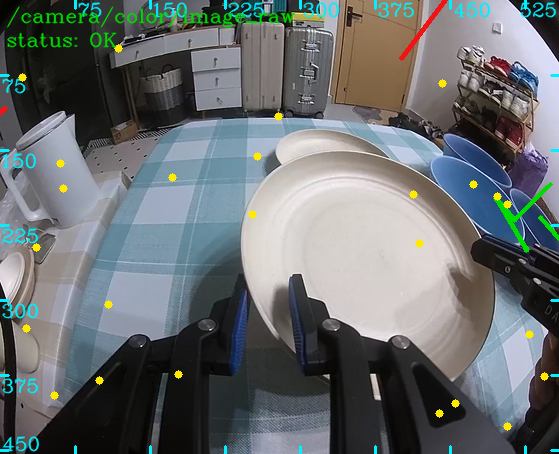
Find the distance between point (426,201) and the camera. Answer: 20.7cm
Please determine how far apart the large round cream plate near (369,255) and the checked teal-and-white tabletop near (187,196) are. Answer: 27.0cm
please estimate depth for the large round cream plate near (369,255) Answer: 17.4cm
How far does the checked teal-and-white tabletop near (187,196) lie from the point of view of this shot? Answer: 32.6cm
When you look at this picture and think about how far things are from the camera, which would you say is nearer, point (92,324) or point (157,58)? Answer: point (92,324)
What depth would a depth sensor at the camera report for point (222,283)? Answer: 23.3cm
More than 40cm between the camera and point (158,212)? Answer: no
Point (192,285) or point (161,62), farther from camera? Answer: point (161,62)
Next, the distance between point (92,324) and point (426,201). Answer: 38.9cm
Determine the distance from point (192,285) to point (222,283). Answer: 3.4cm
